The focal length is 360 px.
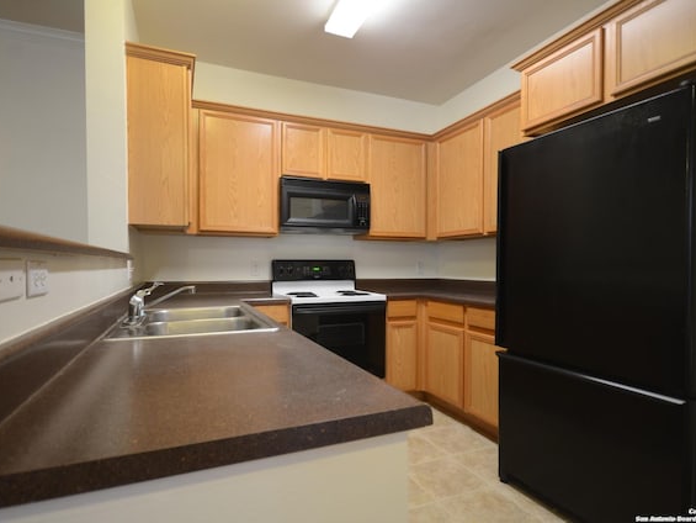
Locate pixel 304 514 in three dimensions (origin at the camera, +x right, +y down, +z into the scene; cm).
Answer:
(-7, 40, 57)

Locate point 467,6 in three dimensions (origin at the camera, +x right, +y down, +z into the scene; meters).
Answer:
(0.72, -1.54, 2.18)

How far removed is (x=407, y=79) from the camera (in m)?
3.09

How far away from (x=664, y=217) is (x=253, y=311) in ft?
5.47

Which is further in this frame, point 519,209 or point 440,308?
point 440,308

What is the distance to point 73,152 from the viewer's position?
1.50m

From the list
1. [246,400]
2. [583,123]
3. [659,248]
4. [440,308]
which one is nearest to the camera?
[246,400]

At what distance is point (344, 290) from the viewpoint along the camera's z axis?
3.15 meters

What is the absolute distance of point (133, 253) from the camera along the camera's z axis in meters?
2.22

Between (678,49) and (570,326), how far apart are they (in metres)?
1.15

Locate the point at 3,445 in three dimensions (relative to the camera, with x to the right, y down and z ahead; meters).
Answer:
(-0.44, 0.24, 0.46)

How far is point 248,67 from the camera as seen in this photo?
289cm

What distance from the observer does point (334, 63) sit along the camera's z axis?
283cm

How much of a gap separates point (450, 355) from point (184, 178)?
2132 mm

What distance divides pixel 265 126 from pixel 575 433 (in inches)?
104

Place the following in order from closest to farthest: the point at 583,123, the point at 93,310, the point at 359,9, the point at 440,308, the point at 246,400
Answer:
1. the point at 246,400
2. the point at 93,310
3. the point at 583,123
4. the point at 359,9
5. the point at 440,308

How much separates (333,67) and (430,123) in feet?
3.99

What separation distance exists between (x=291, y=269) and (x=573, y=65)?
2.26 m

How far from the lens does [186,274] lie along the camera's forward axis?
9.18 feet

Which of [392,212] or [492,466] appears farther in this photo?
[392,212]

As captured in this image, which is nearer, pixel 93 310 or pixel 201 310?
pixel 93 310

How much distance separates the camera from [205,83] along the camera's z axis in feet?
9.36

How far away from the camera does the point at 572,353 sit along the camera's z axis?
150cm
